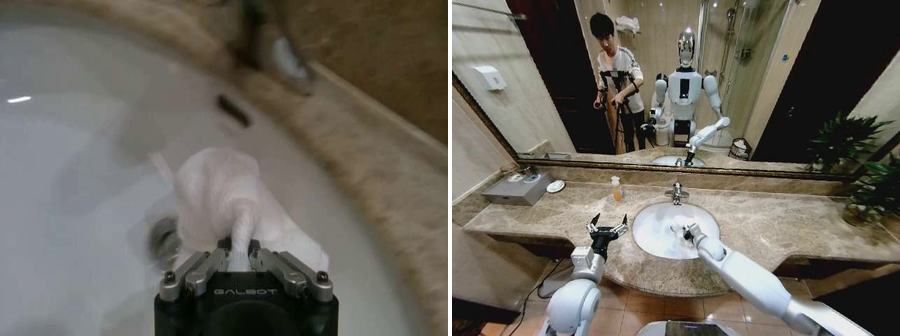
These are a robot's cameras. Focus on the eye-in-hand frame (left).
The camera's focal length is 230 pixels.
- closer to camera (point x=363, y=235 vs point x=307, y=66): point x=363, y=235
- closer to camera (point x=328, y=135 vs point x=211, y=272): point x=211, y=272
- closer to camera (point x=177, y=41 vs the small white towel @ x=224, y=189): the small white towel @ x=224, y=189
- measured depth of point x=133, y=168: 32.2cm
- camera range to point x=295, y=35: 30.3cm
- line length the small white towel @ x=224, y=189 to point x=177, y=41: 15.2cm
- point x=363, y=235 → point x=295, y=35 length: 21.0cm
